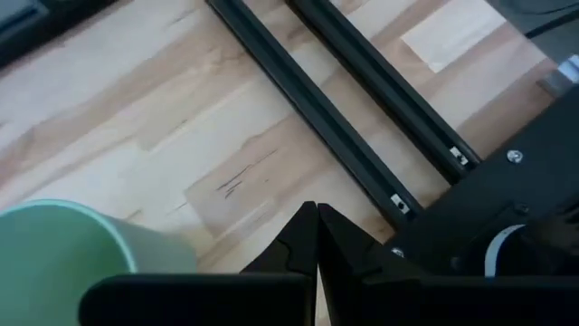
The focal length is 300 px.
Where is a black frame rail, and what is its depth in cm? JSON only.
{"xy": [394, 202], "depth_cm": 20.3}
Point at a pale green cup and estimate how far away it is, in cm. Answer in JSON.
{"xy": [69, 247], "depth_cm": 15.2}
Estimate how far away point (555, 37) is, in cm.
25.0
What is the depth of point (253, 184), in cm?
22.7
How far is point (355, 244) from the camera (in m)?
0.072
